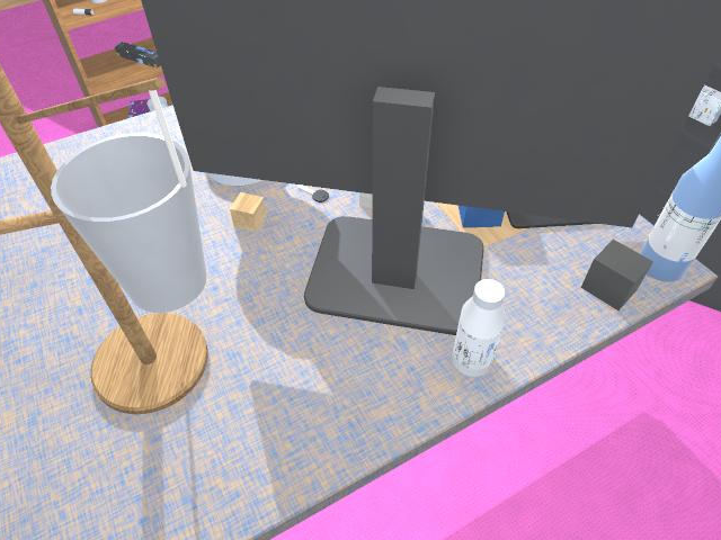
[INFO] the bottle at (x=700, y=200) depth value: 64 centimetres
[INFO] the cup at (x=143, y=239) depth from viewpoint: 34 centimetres
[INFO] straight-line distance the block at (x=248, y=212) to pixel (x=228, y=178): 10 centimetres
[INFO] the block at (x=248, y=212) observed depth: 79 centimetres
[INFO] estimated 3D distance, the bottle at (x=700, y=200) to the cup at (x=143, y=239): 60 centimetres
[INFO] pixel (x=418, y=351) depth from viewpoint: 68 centimetres
